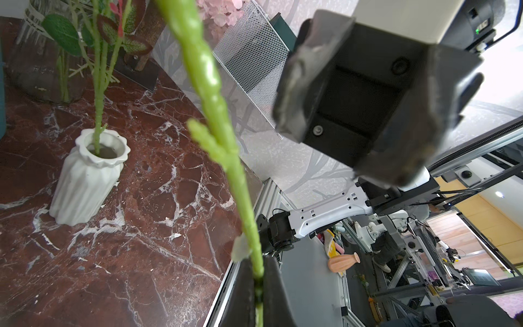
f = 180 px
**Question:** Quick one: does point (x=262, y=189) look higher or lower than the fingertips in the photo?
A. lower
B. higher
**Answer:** B. higher

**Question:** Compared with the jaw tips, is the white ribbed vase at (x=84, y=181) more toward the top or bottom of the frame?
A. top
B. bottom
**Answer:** A. top

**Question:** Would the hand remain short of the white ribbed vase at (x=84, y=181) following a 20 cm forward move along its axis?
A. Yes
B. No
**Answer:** B. No

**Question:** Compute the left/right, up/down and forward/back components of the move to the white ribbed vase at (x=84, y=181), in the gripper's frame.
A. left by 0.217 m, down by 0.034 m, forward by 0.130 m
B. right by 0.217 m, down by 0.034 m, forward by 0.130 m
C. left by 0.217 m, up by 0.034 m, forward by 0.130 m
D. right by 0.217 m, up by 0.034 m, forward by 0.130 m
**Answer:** A. left by 0.217 m, down by 0.034 m, forward by 0.130 m

